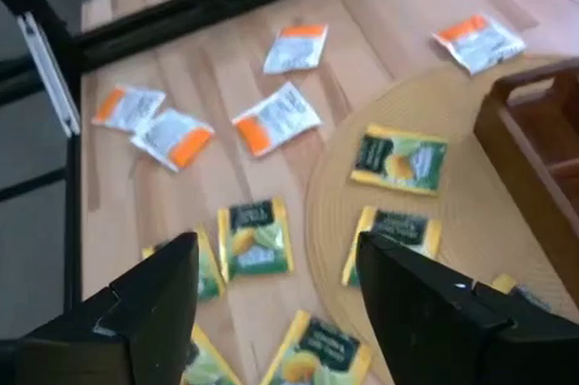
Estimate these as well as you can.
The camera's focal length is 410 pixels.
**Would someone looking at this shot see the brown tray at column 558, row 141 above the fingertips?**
Yes.

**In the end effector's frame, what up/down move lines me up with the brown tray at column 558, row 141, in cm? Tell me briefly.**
Shift 3.3cm down.

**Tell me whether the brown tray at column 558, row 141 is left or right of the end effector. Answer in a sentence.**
To grasp the brown tray, the jaws have to slide right.

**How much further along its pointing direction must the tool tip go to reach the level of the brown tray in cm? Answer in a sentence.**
Ignoring sideways offset, the brown tray is ahead of the fingertips along the tool axis by 24.7cm.

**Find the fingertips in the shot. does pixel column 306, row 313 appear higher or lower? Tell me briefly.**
Pixel column 306, row 313 is lower in the shot.

